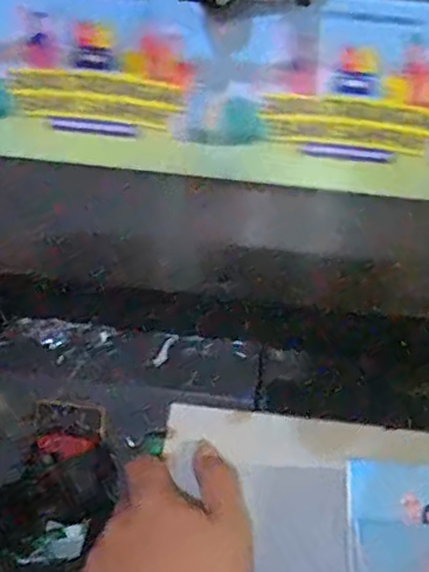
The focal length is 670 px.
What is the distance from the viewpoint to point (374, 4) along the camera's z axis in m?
0.364

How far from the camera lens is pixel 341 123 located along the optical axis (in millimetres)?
390

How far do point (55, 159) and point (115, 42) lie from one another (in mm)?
84

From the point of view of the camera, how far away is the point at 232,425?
0.428 m

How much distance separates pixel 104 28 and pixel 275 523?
0.994 feet

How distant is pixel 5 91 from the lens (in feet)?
1.365

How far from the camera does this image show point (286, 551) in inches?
14.98

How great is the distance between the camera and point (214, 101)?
401 millimetres

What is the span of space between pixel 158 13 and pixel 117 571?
12.27 inches

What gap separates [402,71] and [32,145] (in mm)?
231

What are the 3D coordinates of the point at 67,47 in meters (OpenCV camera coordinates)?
(-0.086, -0.140, 0.398)

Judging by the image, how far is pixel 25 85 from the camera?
0.412 metres

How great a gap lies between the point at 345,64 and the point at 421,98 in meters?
0.048

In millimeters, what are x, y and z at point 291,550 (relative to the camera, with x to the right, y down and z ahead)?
(44, 151, 381)

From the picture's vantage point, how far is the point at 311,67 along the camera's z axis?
0.383 metres

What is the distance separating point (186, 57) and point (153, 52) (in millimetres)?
20

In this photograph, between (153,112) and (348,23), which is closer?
(348,23)

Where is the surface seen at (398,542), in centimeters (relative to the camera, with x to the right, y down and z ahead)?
(9.6, 13.4, 34.6)

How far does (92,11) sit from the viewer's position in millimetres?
388
